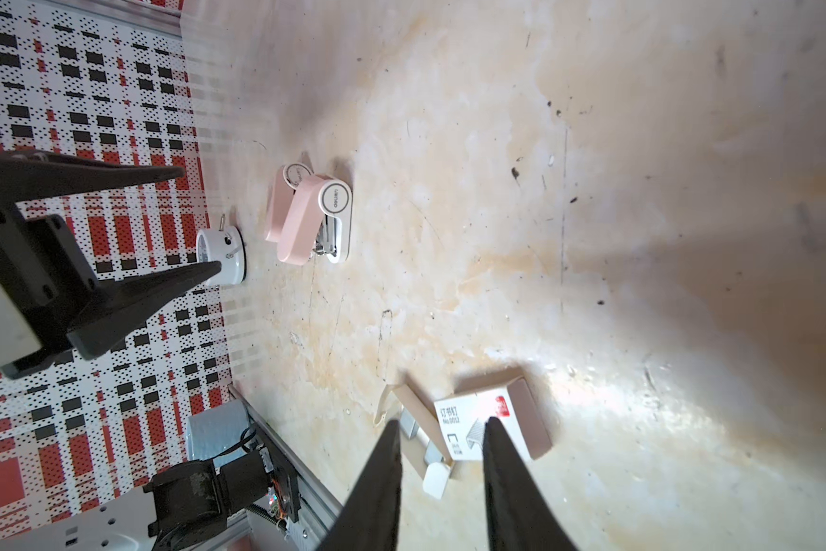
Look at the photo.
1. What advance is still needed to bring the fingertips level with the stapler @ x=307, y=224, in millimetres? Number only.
154
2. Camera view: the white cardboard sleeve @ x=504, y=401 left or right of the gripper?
right
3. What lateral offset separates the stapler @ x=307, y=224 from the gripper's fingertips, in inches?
left: 3.6
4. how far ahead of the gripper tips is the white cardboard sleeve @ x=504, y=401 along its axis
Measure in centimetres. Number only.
3.9
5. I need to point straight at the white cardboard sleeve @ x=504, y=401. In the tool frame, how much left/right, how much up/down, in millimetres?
right: 31 and down: 30
